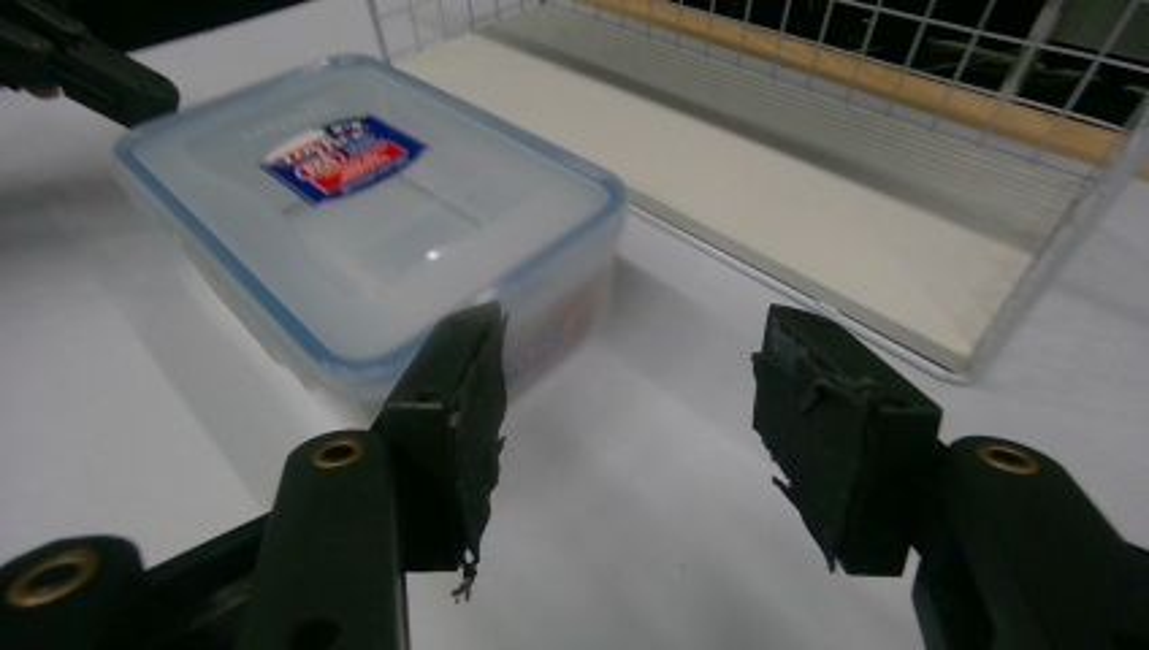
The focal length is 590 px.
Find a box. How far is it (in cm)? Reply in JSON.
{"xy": [369, 209], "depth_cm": 20.5}
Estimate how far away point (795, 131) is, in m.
0.339
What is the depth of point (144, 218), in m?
0.324
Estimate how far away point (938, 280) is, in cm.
25.4
